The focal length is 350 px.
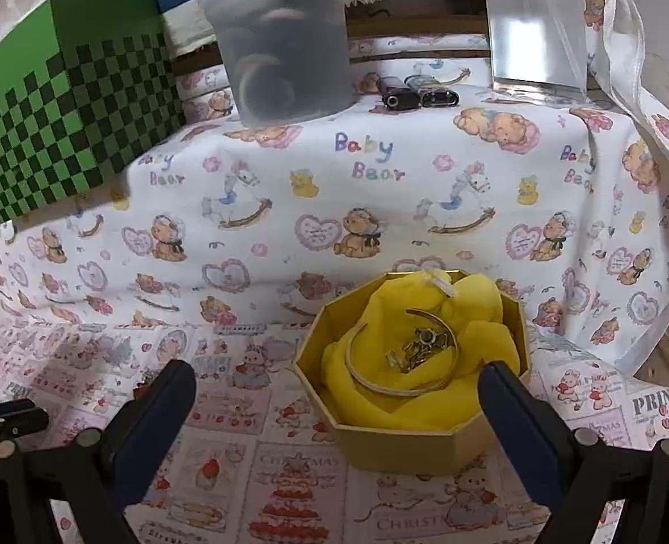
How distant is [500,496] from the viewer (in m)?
0.130

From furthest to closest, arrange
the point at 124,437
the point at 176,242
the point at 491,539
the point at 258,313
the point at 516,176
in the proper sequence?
the point at 258,313, the point at 176,242, the point at 516,176, the point at 491,539, the point at 124,437

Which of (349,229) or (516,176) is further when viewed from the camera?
(349,229)

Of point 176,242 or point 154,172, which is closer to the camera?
point 154,172

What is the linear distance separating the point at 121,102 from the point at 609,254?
360mm

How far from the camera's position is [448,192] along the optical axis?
0.585 feet

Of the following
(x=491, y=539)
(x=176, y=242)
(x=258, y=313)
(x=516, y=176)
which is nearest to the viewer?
(x=491, y=539)

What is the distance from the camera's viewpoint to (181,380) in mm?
91

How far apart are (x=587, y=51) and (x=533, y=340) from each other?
204 mm

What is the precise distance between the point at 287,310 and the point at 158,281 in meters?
0.104

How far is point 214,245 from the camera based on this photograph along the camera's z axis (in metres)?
0.222

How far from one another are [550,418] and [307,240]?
17.3 cm

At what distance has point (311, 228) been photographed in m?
0.212

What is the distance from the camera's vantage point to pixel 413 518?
0.130 metres

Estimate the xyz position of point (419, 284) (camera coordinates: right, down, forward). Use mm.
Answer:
(53, 8, 212)

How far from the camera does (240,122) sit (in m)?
0.215

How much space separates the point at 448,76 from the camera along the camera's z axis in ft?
0.758

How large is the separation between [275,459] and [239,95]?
8.39 inches

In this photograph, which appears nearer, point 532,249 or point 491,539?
point 491,539

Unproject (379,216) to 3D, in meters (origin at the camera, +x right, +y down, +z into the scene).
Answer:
(0.026, -0.032, 0.199)

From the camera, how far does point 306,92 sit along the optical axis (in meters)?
0.182

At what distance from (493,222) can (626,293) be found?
16.0cm

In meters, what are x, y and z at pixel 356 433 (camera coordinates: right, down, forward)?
(0.009, 0.068, 0.135)
